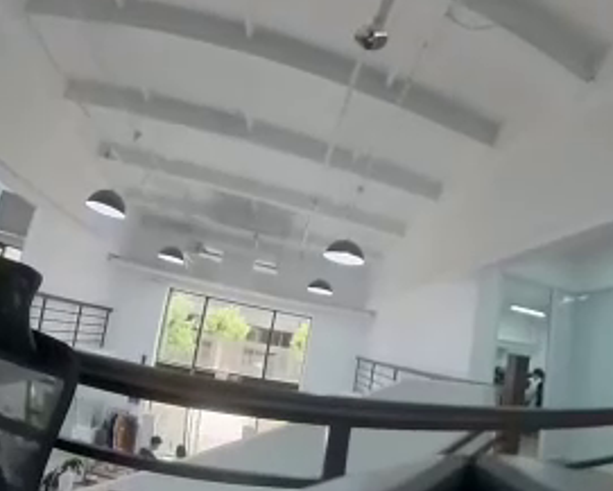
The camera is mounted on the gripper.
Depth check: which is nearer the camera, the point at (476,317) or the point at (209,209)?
Closer: the point at (476,317)
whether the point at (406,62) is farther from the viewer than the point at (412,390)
Yes.
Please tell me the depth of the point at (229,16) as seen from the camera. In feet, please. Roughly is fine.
It's about 10 feet away.
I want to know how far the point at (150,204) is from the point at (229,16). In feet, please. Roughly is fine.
About 14 feet apart.
